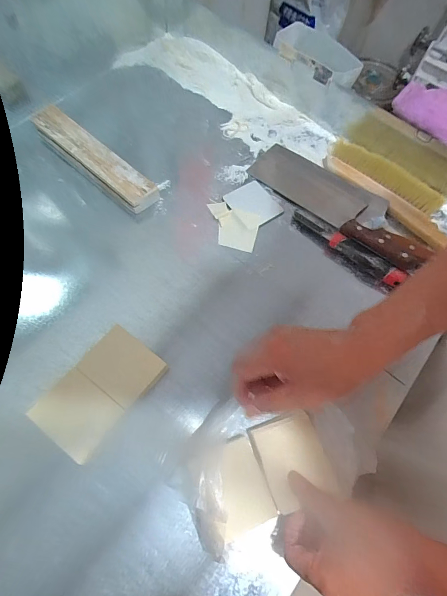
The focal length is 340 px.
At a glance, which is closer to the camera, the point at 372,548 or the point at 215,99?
the point at 372,548

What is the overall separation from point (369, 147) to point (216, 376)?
0.54 metres

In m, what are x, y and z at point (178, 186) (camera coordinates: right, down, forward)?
(-0.080, -0.195, 0.597)

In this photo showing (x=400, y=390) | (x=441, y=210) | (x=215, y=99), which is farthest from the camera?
(x=215, y=99)

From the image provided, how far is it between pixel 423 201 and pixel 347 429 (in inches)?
17.42

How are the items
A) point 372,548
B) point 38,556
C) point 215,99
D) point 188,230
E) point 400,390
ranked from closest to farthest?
point 372,548 < point 38,556 < point 400,390 < point 188,230 < point 215,99

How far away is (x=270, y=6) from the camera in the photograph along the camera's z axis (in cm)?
155.7

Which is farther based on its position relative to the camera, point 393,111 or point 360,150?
point 360,150

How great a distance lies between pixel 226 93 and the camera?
710 millimetres

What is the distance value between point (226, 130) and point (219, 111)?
56 mm

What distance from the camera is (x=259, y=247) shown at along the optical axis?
55.6 centimetres

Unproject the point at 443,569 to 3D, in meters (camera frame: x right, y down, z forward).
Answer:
(0.177, 0.219, 0.274)

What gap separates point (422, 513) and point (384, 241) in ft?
1.50

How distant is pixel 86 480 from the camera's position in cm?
39.9

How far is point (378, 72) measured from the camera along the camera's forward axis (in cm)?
175.5

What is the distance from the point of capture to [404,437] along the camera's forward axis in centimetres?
57.9

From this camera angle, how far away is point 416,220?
0.59 meters

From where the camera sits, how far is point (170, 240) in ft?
1.80

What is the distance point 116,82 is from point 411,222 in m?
0.63

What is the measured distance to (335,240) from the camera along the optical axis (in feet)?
1.83

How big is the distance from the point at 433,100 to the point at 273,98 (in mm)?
297

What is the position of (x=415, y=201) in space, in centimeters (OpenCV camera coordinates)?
(34.6, -17.5, 61.3)

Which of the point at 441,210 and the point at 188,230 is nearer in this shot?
the point at 188,230
